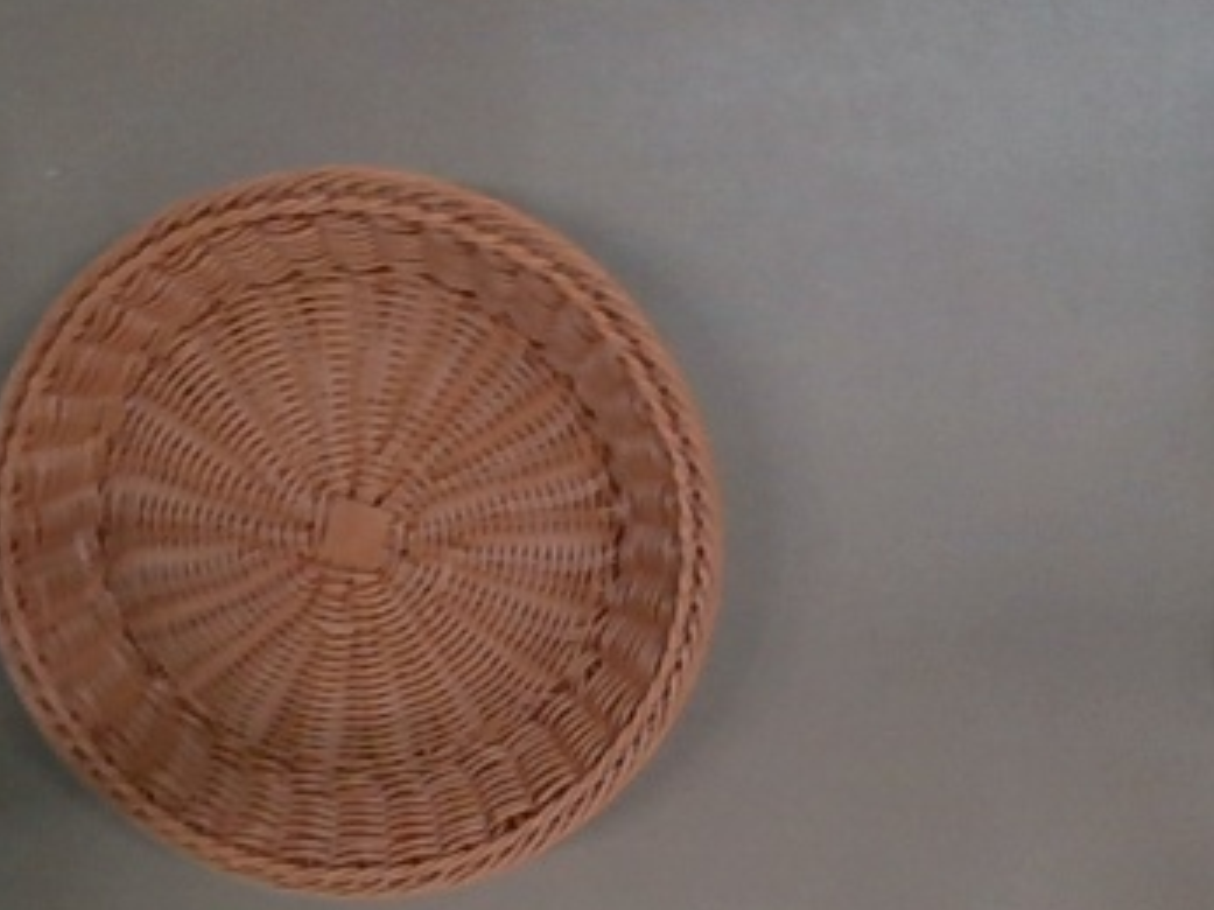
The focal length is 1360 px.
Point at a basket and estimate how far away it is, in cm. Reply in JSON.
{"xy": [355, 530], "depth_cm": 58.4}
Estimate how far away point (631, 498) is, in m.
0.565
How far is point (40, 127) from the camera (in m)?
0.552
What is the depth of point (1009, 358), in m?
0.579
